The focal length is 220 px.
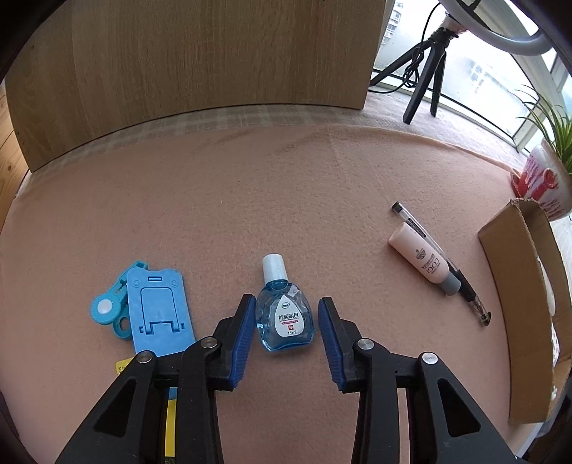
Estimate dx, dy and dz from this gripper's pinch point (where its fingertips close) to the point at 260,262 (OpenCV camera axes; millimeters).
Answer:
(-17, -22, 9)

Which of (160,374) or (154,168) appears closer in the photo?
(160,374)

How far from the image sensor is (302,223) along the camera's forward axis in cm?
15.5

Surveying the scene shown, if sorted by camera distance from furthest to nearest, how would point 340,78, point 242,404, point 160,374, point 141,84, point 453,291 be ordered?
point 340,78 > point 141,84 > point 453,291 > point 242,404 > point 160,374

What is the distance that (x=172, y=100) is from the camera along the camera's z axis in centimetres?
19.3

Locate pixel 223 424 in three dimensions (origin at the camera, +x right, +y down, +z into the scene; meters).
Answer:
(-0.037, 0.105, 0.091)

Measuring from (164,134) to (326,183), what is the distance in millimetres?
181

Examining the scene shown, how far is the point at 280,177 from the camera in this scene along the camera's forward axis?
0.17 metres

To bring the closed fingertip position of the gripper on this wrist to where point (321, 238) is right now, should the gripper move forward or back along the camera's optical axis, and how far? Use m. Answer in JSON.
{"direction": "forward", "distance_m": 0.022}

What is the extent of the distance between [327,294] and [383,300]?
4.1cm

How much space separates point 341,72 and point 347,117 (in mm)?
62

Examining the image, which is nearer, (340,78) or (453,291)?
(453,291)

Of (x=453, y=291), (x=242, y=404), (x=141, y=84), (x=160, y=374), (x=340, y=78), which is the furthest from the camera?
(x=340, y=78)

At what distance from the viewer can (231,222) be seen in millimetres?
149

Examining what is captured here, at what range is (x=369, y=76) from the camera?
0.699 feet

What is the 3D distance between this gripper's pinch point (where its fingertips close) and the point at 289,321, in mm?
24

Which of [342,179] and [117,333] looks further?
[342,179]

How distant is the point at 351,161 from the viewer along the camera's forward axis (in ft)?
0.64

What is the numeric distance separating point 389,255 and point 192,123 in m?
0.24

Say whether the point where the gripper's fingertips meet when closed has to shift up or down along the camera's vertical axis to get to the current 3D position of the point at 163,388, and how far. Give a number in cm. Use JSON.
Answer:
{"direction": "down", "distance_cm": 2.2}

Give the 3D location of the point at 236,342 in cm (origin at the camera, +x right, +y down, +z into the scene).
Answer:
(-2.1, 4.1, 8.2)

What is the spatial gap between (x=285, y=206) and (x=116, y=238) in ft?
0.45

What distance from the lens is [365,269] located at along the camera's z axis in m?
0.14

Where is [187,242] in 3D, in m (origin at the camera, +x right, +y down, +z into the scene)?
(-0.068, -0.001, 0.139)

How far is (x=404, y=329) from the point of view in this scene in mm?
128

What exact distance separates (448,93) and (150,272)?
69.8cm

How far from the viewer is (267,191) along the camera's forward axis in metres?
0.17
